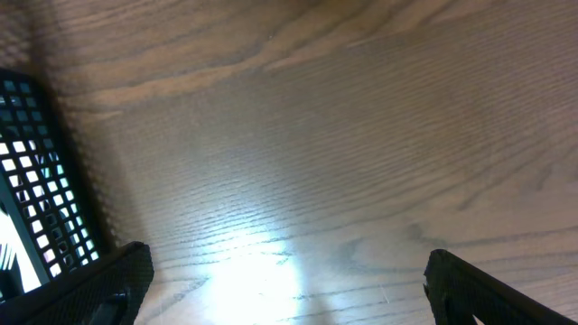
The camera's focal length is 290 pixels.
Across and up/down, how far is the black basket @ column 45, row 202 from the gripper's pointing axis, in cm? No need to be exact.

19 cm left, 5 cm down

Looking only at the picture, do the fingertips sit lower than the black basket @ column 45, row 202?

yes

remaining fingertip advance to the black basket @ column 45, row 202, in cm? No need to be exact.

about 12 cm

